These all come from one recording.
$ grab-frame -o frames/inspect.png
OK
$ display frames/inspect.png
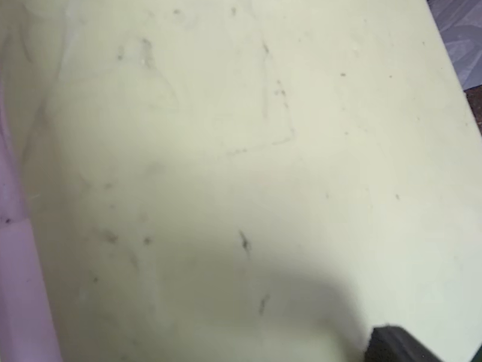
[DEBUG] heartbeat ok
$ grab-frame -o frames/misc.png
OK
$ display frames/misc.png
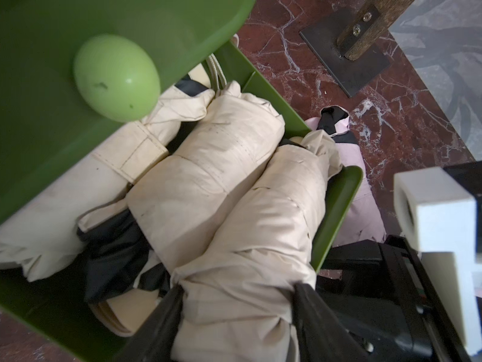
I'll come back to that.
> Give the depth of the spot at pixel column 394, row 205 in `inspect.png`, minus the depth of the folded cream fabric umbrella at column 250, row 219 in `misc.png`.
36 millimetres
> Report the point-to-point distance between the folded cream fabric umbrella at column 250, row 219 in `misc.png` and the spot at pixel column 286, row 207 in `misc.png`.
21 millimetres
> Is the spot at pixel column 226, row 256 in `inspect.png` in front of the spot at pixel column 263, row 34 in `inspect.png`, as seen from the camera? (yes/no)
yes
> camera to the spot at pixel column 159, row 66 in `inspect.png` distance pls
87 millimetres
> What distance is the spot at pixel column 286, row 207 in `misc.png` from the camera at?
109 millimetres
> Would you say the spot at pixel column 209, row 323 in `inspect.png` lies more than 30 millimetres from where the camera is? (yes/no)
yes
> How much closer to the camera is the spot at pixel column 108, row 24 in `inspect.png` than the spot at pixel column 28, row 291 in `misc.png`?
22 millimetres
